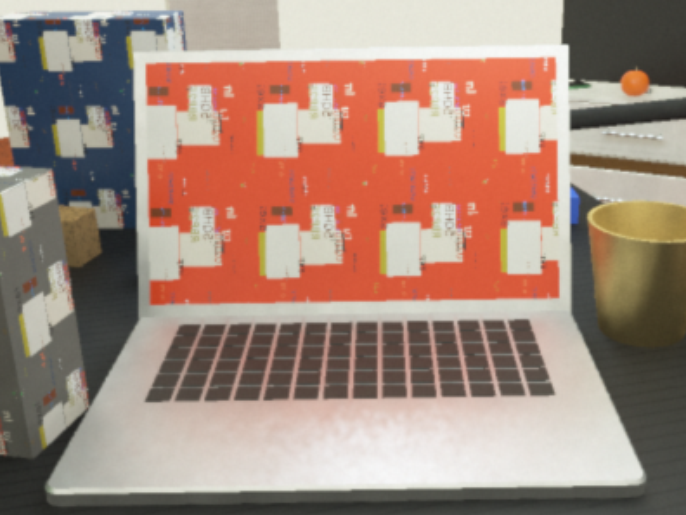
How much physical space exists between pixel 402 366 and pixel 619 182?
1.782m

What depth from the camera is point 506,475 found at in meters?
0.496

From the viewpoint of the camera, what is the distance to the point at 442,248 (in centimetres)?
69.4

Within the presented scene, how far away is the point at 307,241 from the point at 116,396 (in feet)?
0.619

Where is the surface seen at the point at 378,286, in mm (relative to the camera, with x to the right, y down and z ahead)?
(27, 23, 697)

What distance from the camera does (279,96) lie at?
0.699m

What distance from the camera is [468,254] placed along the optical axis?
0.693 metres

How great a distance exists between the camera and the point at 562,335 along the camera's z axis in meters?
0.652

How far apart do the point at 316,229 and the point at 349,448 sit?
8.56 inches

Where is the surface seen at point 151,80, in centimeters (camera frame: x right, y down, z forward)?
(-14.7, -13.6, 70.3)

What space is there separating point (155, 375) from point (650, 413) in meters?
0.328

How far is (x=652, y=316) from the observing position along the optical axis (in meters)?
0.642

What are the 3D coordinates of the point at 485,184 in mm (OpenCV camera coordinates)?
(110, -56, 692)

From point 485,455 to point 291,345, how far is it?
18.7 centimetres

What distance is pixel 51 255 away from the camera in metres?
0.552

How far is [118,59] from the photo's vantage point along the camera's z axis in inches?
34.27

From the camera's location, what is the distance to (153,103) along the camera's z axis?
70.3cm
